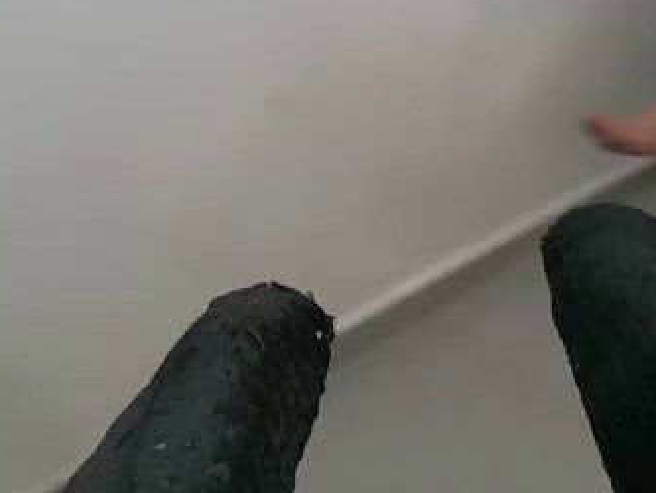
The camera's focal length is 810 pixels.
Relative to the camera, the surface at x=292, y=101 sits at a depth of 34.4 inches.
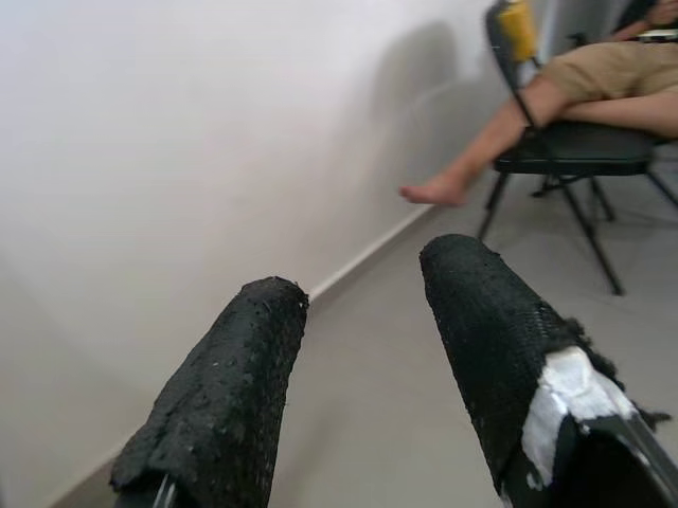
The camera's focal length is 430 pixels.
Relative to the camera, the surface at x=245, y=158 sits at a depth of 33.8 inches.
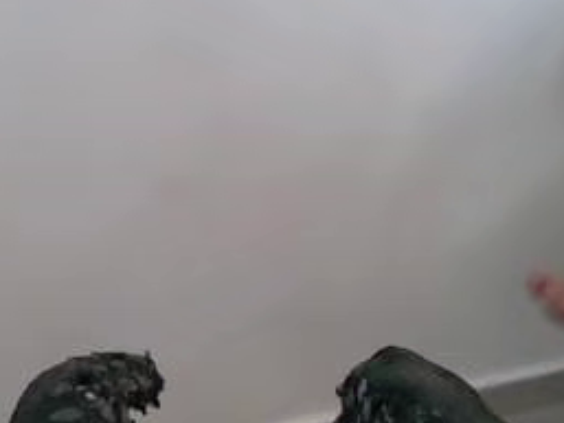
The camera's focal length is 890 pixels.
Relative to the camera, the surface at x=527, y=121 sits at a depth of 39.4 inches.
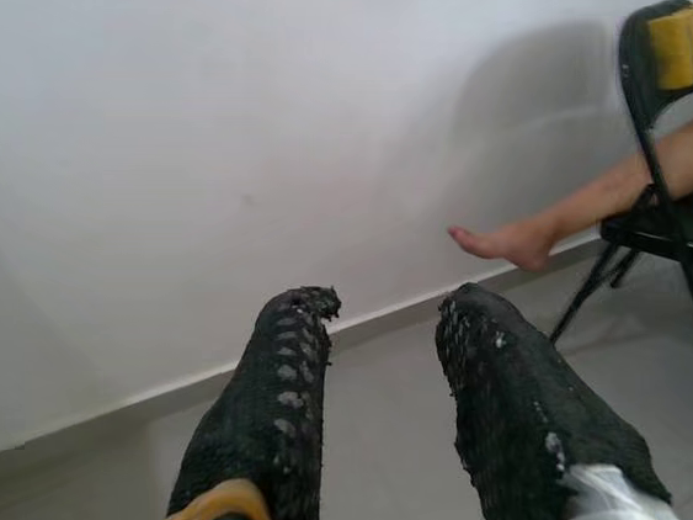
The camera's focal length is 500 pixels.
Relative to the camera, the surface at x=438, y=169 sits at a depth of 39.8 inches.
